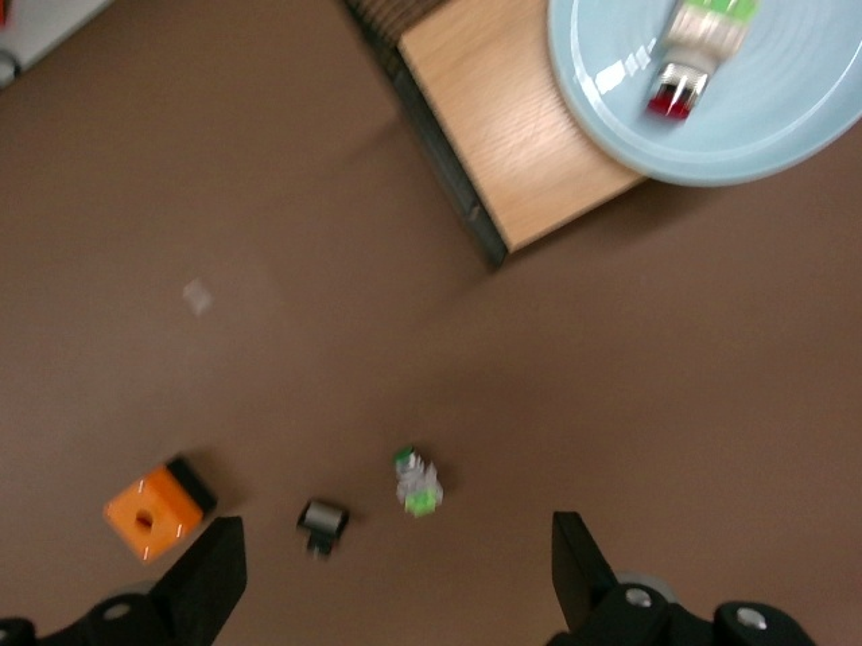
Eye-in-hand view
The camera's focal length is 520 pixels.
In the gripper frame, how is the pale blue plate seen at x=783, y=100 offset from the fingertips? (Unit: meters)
right: 0.206 metres; up: 0.179 metres; forward: 0.144 metres
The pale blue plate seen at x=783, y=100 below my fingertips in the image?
no
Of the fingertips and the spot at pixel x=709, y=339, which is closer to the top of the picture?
the spot at pixel x=709, y=339
